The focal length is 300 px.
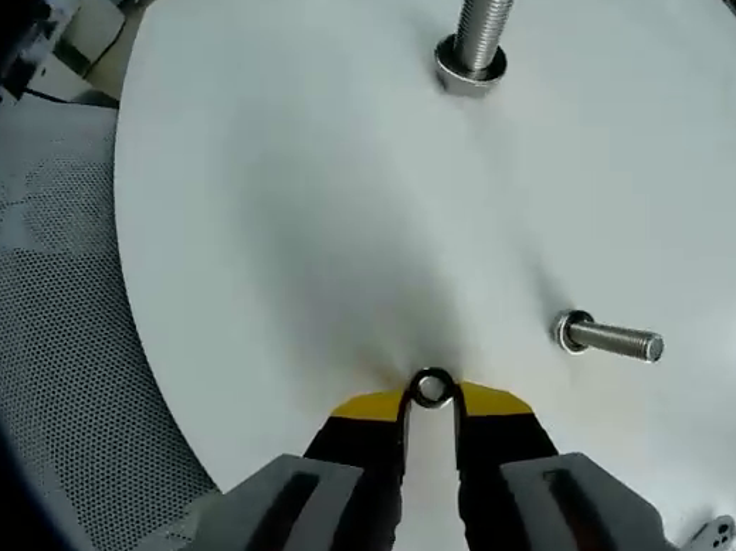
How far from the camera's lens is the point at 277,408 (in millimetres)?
132

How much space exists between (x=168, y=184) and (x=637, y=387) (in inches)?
11.60

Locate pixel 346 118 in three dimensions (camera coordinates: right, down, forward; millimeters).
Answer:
(-13, -76, 132)

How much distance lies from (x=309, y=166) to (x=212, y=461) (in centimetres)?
17.7

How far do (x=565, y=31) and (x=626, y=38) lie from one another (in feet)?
0.230

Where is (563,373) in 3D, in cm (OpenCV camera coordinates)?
(9.0, 4.8, 11.4)

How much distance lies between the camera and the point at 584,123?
0.375ft

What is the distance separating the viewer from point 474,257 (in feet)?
0.399

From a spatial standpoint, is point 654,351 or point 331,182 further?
point 331,182

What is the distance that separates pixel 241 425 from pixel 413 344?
0.102 metres

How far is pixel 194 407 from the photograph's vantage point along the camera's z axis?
0.139 meters

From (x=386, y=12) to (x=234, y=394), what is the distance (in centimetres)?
23.5

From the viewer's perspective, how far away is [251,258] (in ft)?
0.445

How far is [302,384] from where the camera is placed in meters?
0.131

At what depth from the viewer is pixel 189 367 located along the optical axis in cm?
14.0

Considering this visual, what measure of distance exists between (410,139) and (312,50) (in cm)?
8.8

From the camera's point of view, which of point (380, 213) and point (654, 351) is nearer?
point (654, 351)

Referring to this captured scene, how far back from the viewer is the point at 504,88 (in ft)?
0.398

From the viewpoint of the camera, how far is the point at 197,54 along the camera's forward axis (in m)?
0.153

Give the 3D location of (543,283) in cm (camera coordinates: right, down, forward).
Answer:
(7.7, 0.5, 11.7)

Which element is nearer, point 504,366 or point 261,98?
point 504,366
